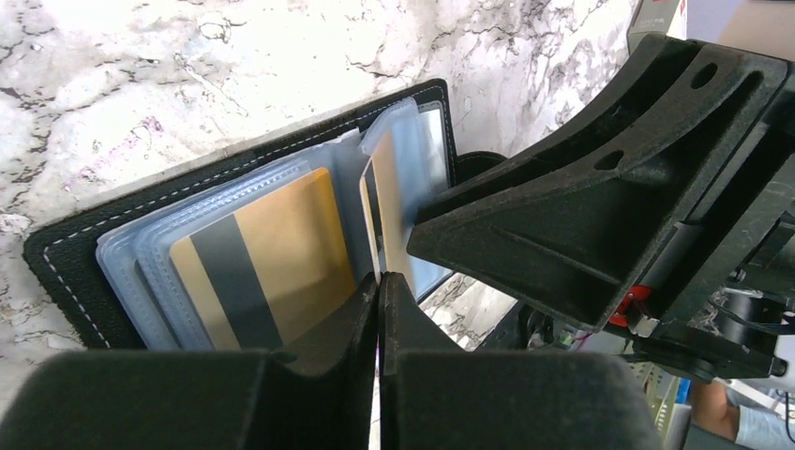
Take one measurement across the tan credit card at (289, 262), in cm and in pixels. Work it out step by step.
Physical span ≈ 5.3 cm
Opposite edges: (196, 309), (342, 236)
Span in the image = √((342 − 196)² + (309 − 236)²) = 163 px
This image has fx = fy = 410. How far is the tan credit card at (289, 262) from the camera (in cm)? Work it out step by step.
Distance from the camera = focal length × physical span ÷ span in the image = 410 × 5.3 ÷ 163 = 13.3 cm
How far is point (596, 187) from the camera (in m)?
0.137
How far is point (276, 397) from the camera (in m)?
0.035
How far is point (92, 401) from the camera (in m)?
0.031
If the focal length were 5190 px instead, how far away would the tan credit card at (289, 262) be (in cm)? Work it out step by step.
Distance from the camera = focal length × physical span ÷ span in the image = 5190 × 5.3 ÷ 163 = 168.8 cm
